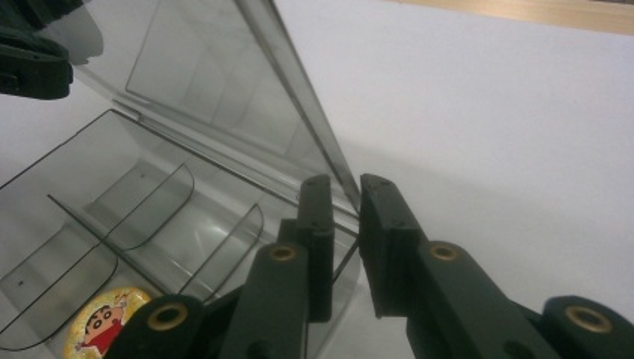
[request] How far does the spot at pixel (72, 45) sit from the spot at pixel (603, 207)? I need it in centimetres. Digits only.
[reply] 29.5
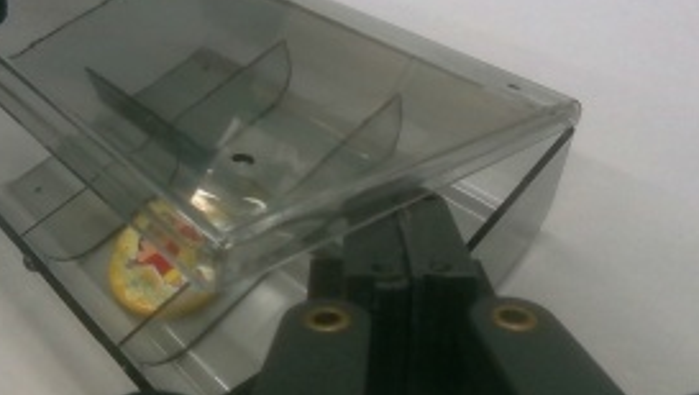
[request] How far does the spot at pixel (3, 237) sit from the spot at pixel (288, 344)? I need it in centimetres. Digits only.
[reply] 19.0
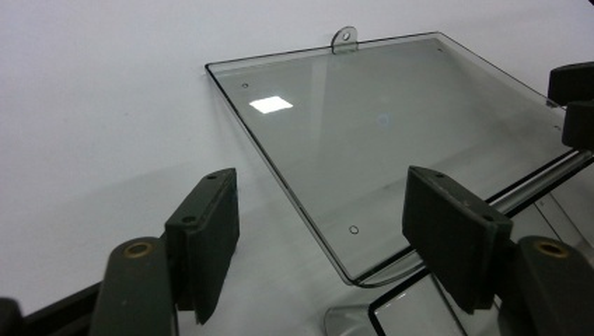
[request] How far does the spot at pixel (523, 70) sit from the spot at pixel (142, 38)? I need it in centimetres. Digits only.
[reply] 29.7
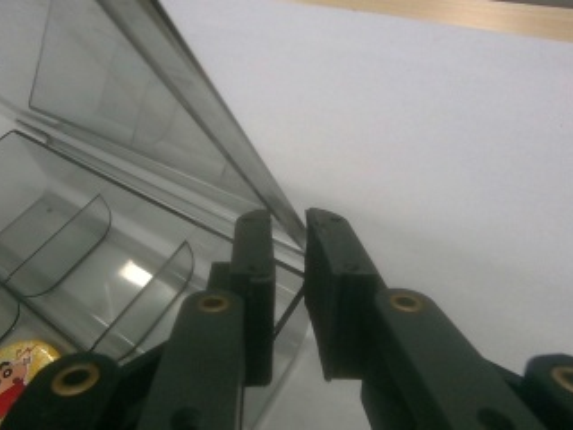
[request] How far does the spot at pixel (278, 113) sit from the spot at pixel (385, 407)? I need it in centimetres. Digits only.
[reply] 22.4
